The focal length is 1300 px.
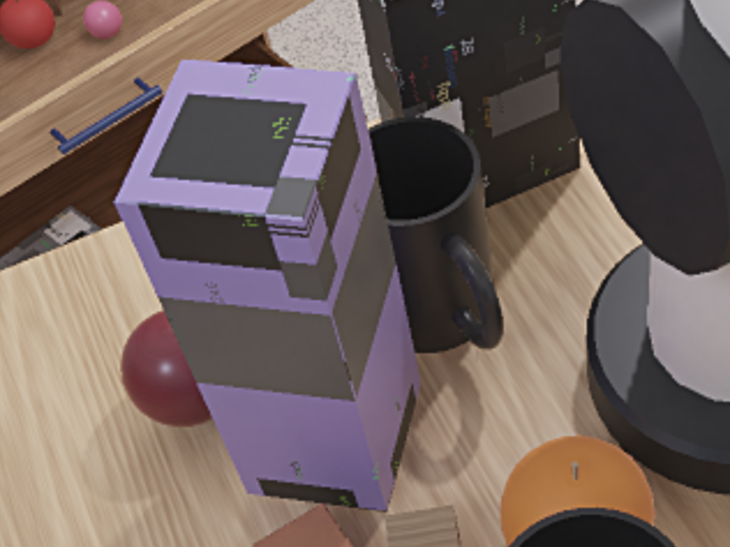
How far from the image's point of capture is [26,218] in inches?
69.14

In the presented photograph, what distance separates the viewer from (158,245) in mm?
467

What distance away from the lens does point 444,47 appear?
1.979ft

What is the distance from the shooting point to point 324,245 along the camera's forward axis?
46.0 cm

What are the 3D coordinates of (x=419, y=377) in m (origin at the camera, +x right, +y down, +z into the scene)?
(0.026, 0.050, 0.627)

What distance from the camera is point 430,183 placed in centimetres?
64.0

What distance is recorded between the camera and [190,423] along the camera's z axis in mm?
614

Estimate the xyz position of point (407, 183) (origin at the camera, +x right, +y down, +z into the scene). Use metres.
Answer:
(0.021, -0.044, 0.641)

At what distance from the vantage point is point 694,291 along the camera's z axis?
1.688 ft

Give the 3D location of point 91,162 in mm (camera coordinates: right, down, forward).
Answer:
(-364, -148, 1804)

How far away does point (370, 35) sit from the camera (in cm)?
62.1

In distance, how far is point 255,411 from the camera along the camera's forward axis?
54.5cm
